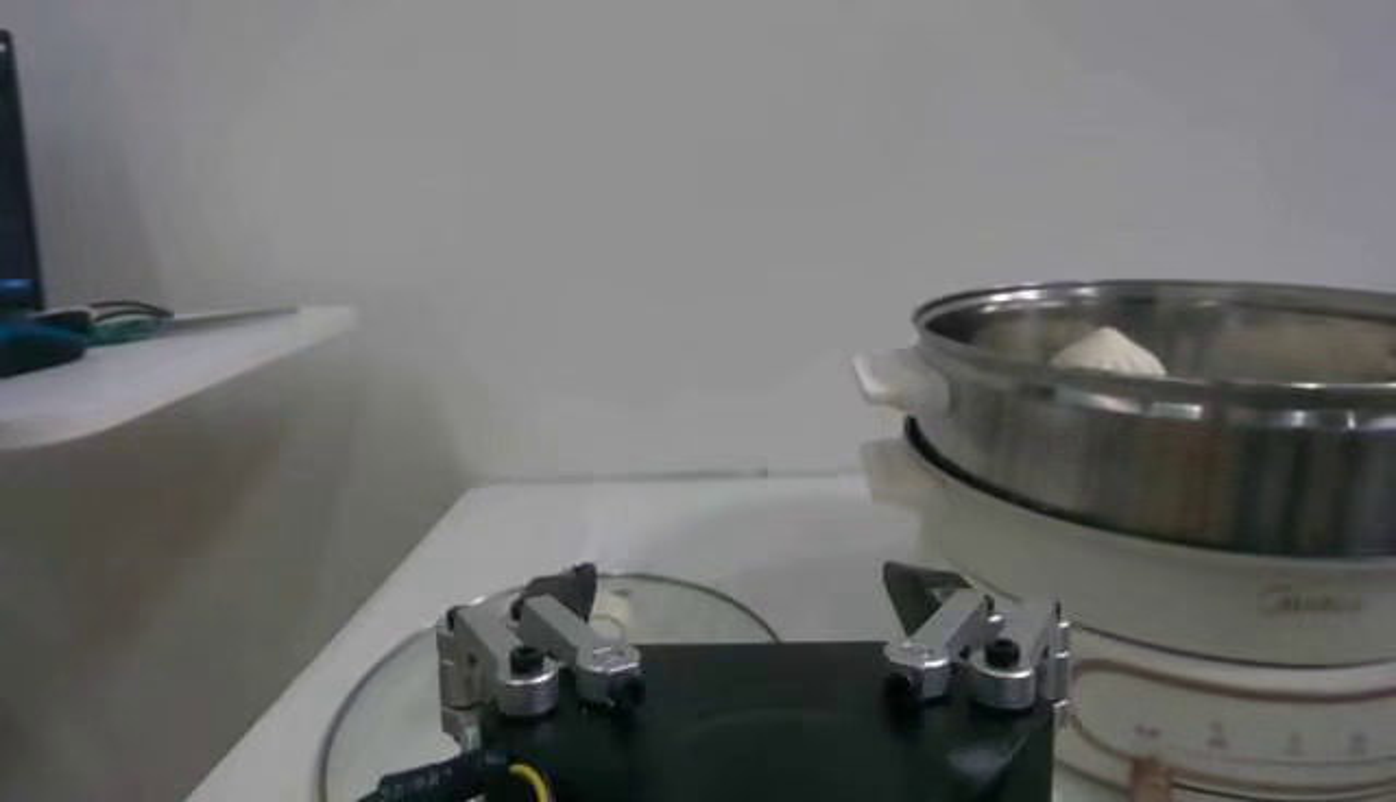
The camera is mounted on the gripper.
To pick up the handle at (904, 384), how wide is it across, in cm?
4.9 centimeters
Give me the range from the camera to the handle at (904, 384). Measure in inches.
15.4 inches
